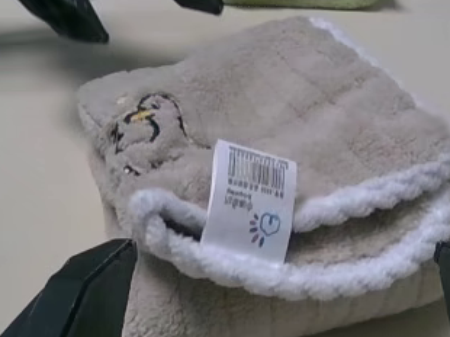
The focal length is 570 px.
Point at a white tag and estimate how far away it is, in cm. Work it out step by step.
Location: (250, 195)
Edge pixels: (243, 252), (258, 152)
Size in pixels = √((258 - 243)² + (252 - 152)²) = 101 px
Real size ≈ 2.9 cm
Depth = focal length · real size / size in pixels = 570 · 2.9 / 101 = 16.4 cm
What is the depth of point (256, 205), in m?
0.159
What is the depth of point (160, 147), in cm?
18.5
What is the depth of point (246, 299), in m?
0.163
